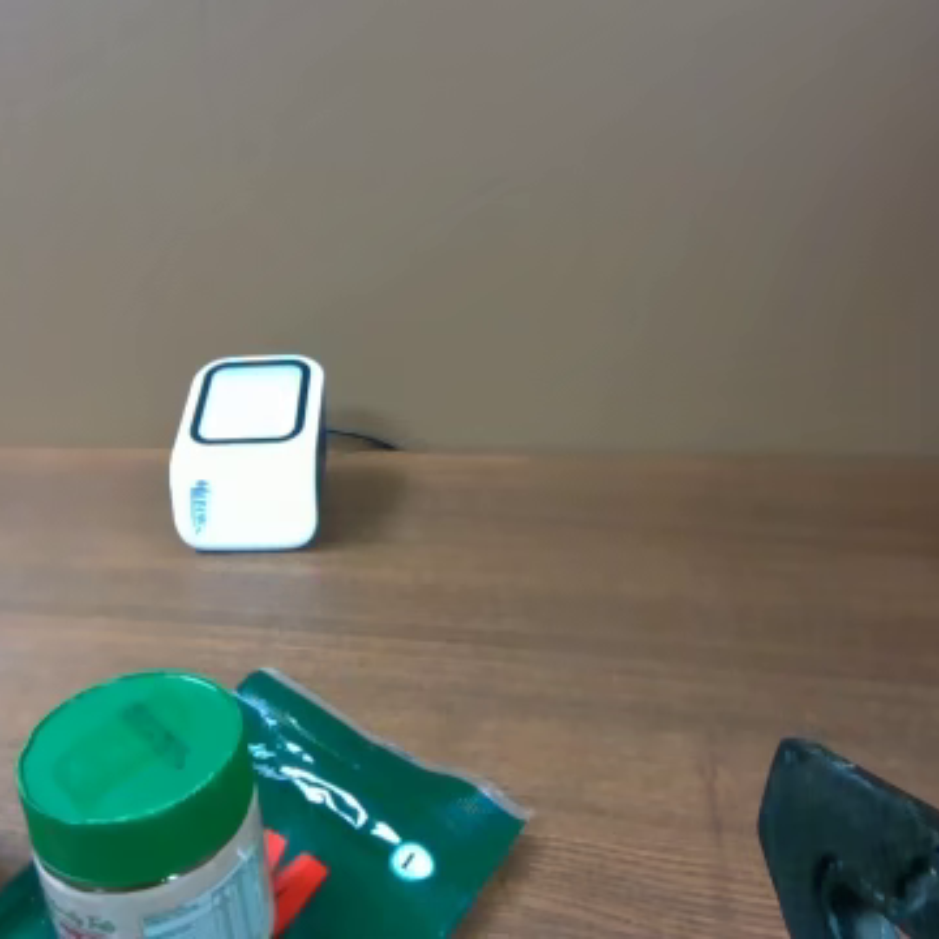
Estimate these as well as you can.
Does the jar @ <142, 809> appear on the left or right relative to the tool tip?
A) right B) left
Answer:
B
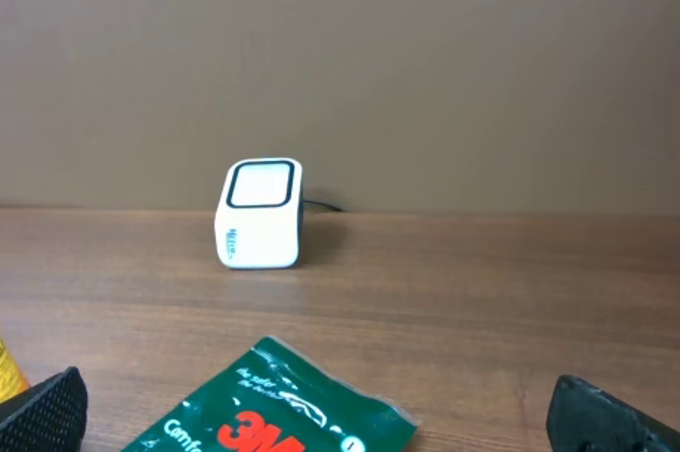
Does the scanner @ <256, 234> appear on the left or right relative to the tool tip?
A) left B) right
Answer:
A
